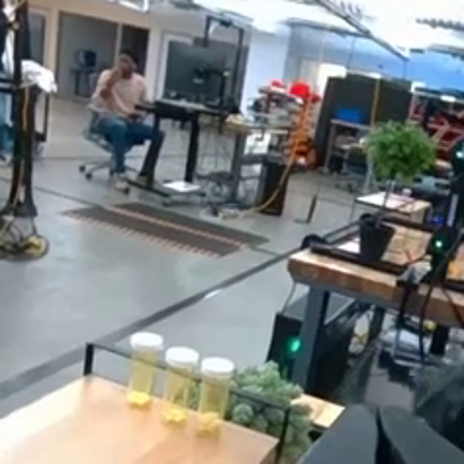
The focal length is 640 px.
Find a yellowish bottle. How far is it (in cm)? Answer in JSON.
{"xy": [147, 341], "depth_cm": 54.4}
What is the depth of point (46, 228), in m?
4.445
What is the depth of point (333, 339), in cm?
231.6
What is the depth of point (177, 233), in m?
4.969
